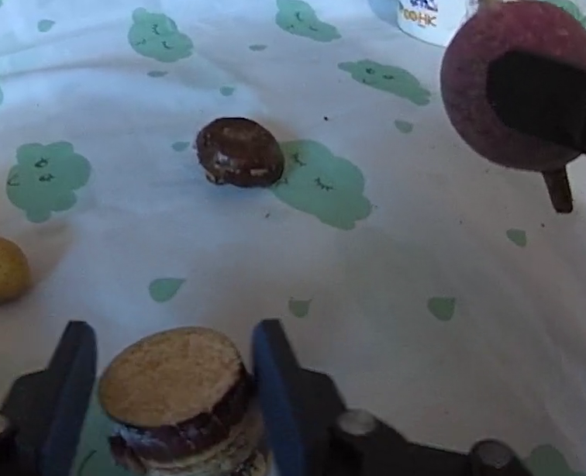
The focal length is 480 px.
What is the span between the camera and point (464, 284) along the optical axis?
0.184m

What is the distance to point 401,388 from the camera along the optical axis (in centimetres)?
15.1

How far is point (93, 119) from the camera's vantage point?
24.7 cm

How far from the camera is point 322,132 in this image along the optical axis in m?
0.248

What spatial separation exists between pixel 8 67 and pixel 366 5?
30.8 centimetres

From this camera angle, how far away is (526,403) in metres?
0.148

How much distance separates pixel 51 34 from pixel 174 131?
15.6 centimetres

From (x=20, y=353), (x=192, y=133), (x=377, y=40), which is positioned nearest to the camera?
(x=20, y=353)

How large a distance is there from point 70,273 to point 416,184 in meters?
0.162

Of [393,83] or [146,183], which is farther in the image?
[393,83]

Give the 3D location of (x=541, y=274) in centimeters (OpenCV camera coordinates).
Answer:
(11.2, 1.7, 19.0)

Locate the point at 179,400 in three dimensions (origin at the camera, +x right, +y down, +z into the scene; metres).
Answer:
(-0.024, 0.037, 0.101)

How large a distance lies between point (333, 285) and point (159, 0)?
0.917 ft

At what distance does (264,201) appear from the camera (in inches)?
8.23

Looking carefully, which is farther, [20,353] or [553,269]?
[553,269]

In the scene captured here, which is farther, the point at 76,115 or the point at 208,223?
the point at 76,115

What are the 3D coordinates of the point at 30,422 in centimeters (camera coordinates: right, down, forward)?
(-4.5, 3.4, 7.1)

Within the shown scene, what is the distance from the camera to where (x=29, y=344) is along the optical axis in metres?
0.146

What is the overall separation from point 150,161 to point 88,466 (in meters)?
0.149

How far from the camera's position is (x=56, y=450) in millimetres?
71

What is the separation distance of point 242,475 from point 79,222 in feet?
0.440

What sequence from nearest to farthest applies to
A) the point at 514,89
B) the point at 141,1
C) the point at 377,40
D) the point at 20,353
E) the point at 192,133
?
the point at 514,89 → the point at 20,353 → the point at 192,133 → the point at 141,1 → the point at 377,40

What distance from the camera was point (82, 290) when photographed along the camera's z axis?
165 millimetres
